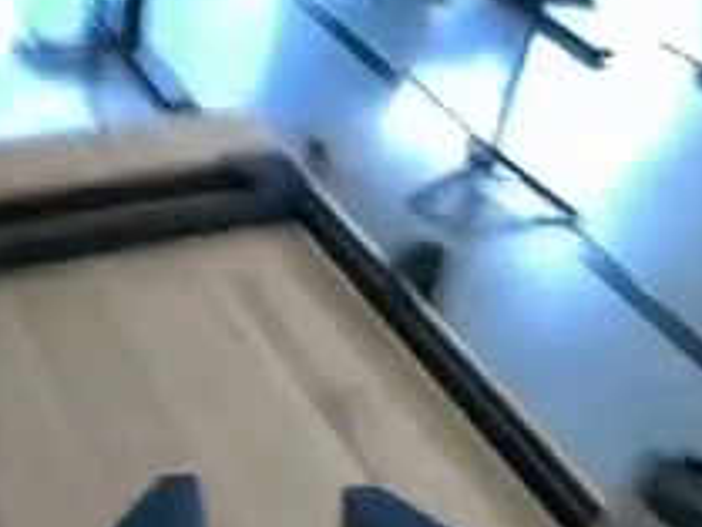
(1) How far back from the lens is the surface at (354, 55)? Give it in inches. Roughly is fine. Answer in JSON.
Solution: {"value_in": 125}
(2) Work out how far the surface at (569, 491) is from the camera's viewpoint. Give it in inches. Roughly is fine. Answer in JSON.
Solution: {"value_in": 28}
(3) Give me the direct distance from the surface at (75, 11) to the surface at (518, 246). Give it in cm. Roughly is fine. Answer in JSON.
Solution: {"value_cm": 143}
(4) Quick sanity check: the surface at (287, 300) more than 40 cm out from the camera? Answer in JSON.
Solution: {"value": true}
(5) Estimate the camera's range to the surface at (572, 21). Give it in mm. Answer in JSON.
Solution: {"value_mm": 3624}
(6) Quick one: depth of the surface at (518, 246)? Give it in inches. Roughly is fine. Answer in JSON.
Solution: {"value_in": 100}
